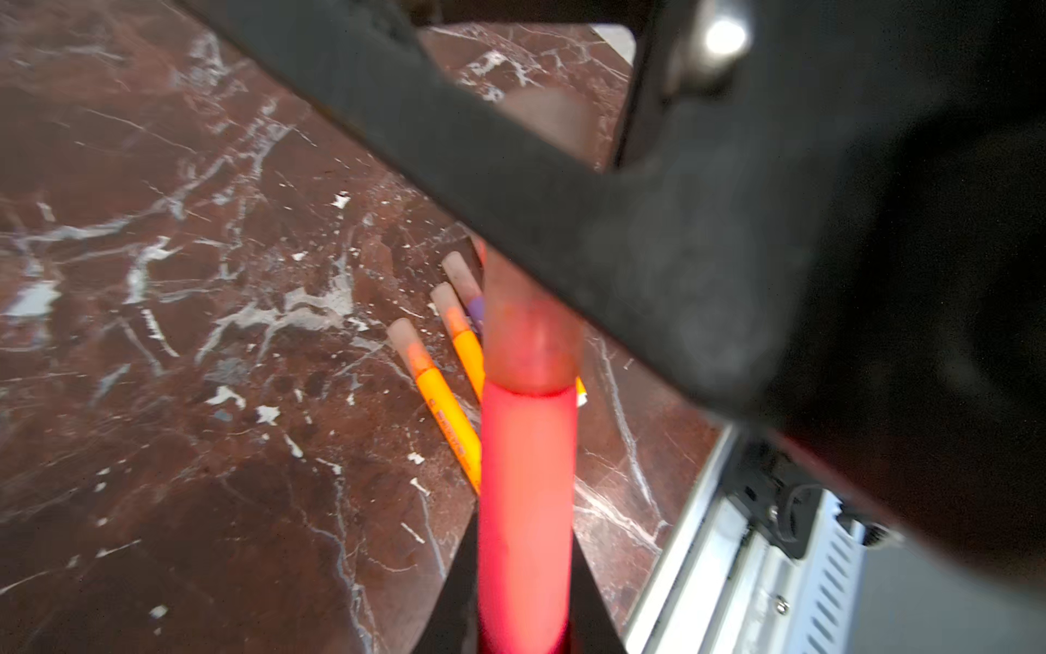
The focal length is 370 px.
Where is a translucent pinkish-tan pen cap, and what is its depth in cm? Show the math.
Location: (405, 339)
Edges: (393, 321), (424, 371)
Span in the image = √((424 − 393)² + (371 − 321)²) = 59 px
Real span ≈ 3.5 cm
Depth = focal length × real span ÷ span in the image = 370 × 3.5 ÷ 59 = 21.9 cm
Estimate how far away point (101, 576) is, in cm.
15.7
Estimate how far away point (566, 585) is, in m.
0.062
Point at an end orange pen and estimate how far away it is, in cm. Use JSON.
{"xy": [444, 407], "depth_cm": 21.6}
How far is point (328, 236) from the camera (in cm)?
24.9
